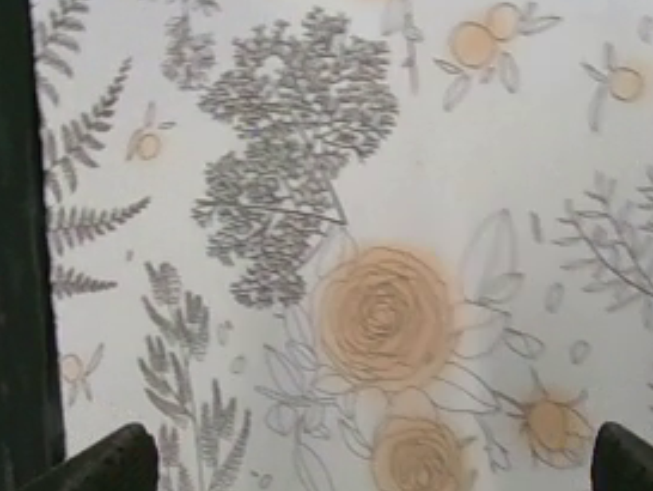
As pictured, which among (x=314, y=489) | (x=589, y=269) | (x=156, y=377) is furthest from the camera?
(x=156, y=377)

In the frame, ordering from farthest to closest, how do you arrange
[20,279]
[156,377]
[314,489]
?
[20,279]
[156,377]
[314,489]

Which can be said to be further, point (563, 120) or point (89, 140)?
point (89, 140)

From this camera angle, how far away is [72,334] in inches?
11.67

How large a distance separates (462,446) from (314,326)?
0.054m

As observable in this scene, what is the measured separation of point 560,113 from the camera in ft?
0.805

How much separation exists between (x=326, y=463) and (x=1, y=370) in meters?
0.115

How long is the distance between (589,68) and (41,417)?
0.196 m

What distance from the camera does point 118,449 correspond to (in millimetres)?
129

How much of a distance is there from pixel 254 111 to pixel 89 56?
0.060 metres

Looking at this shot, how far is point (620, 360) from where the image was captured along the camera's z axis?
23.5 centimetres

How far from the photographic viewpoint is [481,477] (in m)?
0.246

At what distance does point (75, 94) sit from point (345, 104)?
0.296 feet

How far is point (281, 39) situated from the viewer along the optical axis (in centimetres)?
27.6

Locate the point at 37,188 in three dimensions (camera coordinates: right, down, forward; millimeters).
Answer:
(-91, -18, 305)

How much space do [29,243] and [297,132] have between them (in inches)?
3.83

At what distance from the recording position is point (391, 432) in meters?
0.256

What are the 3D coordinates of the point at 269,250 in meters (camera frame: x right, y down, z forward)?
(-0.016, 0.002, 0.274)

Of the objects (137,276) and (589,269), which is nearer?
(589,269)

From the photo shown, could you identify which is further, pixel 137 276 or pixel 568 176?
pixel 137 276

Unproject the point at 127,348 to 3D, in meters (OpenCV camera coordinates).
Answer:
(-0.060, 0.032, 0.289)

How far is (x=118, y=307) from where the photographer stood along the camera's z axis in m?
0.291

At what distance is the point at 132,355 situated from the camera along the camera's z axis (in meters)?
0.288
